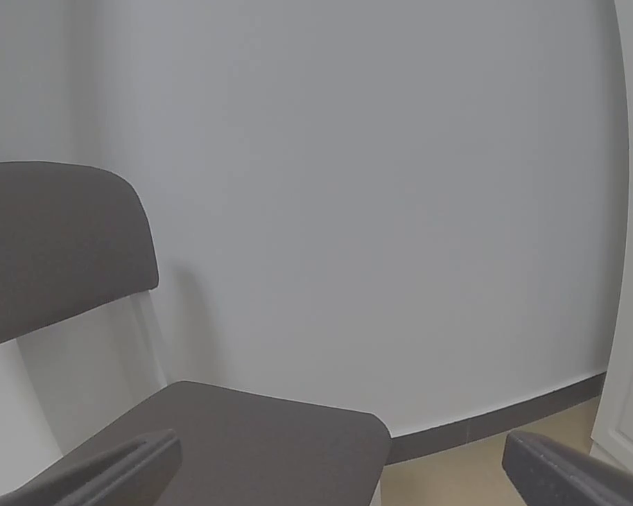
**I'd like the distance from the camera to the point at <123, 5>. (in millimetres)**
575

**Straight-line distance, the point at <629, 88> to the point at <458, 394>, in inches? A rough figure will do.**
31

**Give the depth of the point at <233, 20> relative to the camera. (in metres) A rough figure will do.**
0.61

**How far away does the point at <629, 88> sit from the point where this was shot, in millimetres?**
504

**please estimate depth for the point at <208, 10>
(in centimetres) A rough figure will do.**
60

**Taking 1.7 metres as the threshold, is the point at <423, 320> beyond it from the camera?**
No

